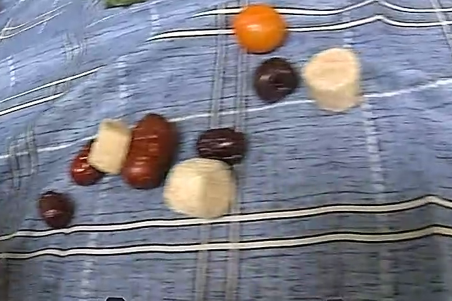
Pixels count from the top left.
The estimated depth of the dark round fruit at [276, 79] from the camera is twenty-three centimetres.
